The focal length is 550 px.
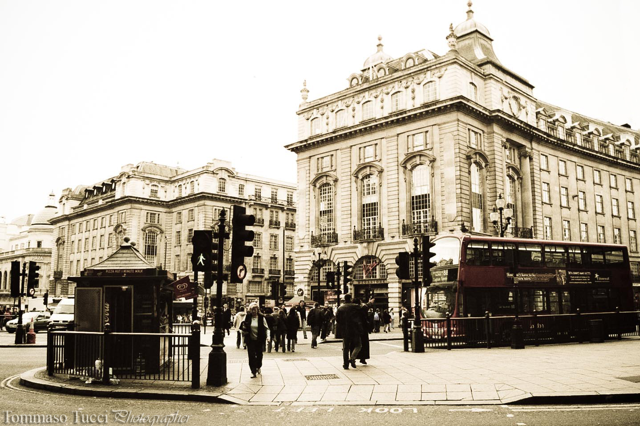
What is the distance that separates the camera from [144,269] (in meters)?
12.1

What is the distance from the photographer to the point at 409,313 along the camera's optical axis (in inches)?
1166

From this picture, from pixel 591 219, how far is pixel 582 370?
1817 inches

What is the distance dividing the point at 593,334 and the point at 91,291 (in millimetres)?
18229

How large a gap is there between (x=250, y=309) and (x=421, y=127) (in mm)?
31564

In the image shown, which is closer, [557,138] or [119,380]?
[119,380]

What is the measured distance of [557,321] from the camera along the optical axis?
68.6 ft

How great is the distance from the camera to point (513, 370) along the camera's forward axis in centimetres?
1221

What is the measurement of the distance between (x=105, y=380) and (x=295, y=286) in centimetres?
3747

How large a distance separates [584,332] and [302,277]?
93.5 feet

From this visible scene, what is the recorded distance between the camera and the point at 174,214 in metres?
71.1

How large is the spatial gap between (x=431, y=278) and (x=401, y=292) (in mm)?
18575

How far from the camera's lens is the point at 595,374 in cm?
1128

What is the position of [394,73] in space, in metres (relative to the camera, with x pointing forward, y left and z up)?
(43.84, -5.94, 11.06)

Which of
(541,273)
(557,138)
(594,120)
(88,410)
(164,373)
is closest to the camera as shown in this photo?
(88,410)

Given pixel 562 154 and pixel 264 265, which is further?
pixel 264 265

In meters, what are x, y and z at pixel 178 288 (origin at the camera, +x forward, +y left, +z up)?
(20.09, 5.13, -2.74)

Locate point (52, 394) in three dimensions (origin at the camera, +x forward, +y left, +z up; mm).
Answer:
(10078, 4863, -3296)

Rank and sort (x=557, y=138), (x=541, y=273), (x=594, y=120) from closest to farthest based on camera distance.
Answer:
1. (x=541, y=273)
2. (x=557, y=138)
3. (x=594, y=120)

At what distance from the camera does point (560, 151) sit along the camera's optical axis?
167 ft

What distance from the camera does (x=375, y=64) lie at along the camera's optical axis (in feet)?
161

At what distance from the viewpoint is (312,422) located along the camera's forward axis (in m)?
7.60

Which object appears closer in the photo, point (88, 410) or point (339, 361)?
point (88, 410)
